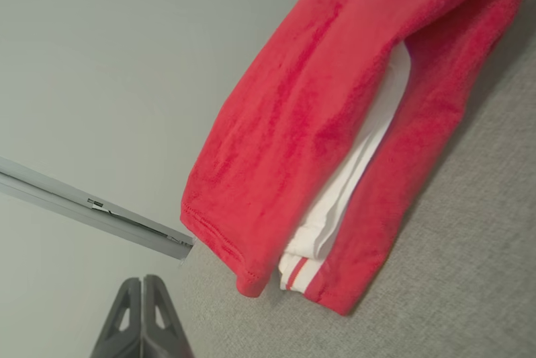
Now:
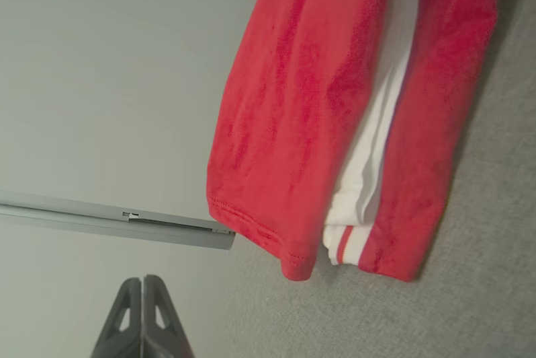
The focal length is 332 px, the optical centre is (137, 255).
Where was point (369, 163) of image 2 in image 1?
[334, 207]
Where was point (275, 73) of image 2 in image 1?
[271, 107]
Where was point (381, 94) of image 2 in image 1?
[358, 151]
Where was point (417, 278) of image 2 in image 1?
[350, 314]
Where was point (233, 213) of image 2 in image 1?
[202, 224]
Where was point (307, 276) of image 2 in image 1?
[257, 294]
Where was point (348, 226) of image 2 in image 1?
[304, 258]
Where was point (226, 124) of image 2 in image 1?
[216, 141]
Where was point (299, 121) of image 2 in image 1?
[284, 156]
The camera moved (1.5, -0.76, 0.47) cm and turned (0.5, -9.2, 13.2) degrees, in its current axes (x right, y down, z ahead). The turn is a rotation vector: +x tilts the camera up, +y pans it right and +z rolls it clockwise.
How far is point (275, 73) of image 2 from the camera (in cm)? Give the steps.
Match in image 1: (271, 107)
Lens distortion: small
Without the rotation = (271, 107) rotated by (-0.5, 9.2, -13.2) degrees = (295, 65)
Shift in x = 295 − 275 = 20 px
Pixels from centre = 295 − 137 = 158 px
Depth = (focal length × move right − pixels from centre × move ahead) ÷ shift = (332 × 1.5 − 158 × 0.47) ÷ 20 = (498 − 74.26) ÷ 20 = 423.74 ÷ 20 = 21.2 cm
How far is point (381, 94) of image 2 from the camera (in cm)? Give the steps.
Match in image 1: (358, 151)
Lens distortion: too large to triangulate
Estimated depth ≈ 15.3 cm
